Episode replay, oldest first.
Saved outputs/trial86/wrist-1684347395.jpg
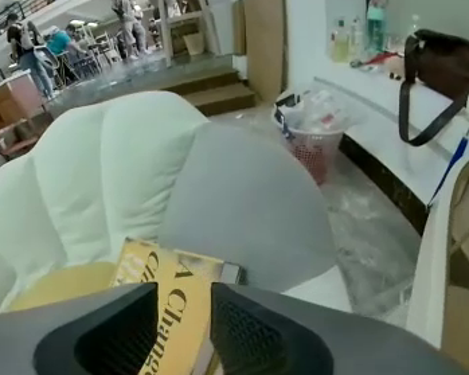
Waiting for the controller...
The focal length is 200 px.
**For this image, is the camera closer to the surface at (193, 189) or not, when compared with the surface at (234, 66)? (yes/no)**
yes

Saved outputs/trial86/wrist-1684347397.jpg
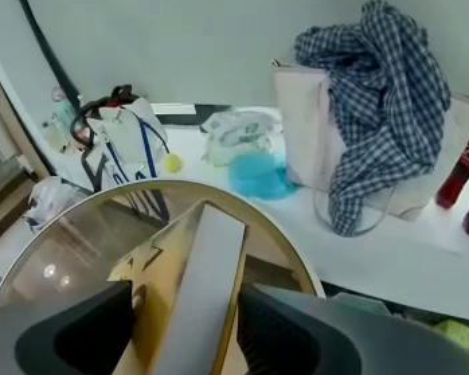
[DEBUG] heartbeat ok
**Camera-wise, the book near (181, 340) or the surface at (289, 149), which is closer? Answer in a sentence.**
From the camera's viewpoint, the closer of the book near (181, 340) and the surface at (289, 149) is the book near (181, 340).

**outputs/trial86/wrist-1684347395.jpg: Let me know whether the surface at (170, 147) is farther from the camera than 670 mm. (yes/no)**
no

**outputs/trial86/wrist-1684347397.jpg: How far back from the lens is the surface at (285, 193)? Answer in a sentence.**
The surface at (285, 193) sits 455 mm from the camera.

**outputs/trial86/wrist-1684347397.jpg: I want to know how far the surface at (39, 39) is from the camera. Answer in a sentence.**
Along the camera's viewing axis, the surface at (39, 39) is 598 mm out.

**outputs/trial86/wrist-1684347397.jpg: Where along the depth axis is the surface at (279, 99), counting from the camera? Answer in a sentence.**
Judging by eye, the surface at (279, 99) is 388 mm from the camera.

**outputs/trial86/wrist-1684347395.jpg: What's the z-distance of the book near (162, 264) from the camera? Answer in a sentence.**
The distance between the lens and the book near (162, 264) is 239 mm.

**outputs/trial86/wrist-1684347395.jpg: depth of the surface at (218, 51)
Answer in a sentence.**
The surface at (218, 51) is at a depth of 1727 mm.

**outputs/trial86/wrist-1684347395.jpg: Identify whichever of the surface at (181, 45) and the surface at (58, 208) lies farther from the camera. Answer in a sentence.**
Checking the surface at (181, 45) against the surface at (58, 208), the farther from the camera turns out to be the surface at (181, 45).

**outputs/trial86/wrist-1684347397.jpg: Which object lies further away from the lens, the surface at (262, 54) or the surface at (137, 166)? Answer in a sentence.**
Of the surface at (262, 54) and the surface at (137, 166), the more distant from the viewpoint is the surface at (137, 166).

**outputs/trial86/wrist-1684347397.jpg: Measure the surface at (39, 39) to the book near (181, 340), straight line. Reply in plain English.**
Straight-line distance, the surface at (39, 39) to the book near (181, 340): 1403 mm.

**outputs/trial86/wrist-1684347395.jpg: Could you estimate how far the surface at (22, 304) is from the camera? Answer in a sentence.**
The distance between the lens and the surface at (22, 304) is 263 mm.

